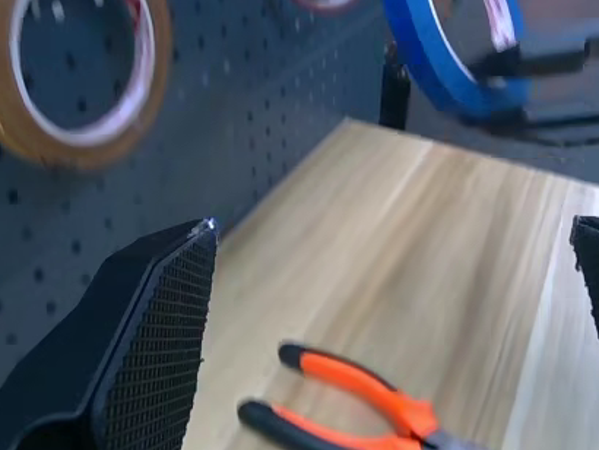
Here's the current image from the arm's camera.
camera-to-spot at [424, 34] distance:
21.8cm
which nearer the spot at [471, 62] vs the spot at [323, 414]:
the spot at [471, 62]
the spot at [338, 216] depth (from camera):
45.8cm
